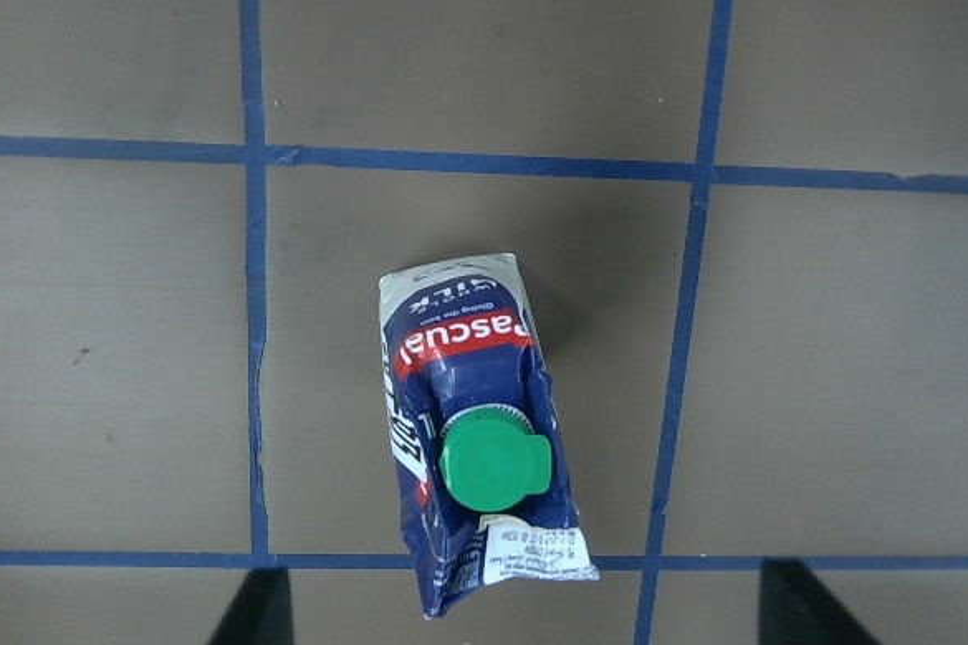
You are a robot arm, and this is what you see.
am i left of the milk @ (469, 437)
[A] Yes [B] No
B
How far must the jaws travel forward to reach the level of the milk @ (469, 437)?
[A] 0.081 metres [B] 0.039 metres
A
